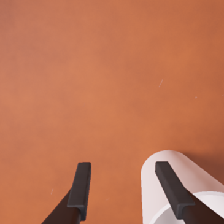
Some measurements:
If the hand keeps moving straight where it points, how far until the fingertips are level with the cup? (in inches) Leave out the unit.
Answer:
1.0
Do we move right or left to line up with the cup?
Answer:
right
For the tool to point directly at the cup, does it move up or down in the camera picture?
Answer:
down
